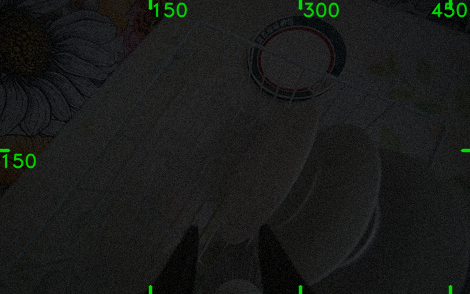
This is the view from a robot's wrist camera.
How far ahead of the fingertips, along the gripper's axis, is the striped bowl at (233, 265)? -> 2.3 inches.
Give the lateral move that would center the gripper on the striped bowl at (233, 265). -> Right 0.3 inches.
